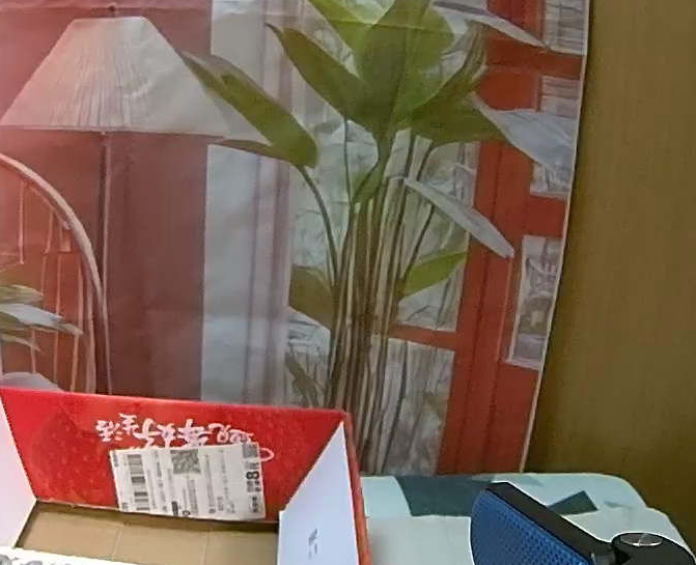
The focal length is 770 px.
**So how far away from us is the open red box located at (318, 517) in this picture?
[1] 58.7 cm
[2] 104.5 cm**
[1]

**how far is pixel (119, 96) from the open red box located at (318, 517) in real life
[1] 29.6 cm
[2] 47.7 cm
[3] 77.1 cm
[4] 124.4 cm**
[2]

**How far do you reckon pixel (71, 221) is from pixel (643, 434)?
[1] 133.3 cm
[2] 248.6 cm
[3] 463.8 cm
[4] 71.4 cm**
[4]

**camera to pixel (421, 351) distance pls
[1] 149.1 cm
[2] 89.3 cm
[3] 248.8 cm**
[2]

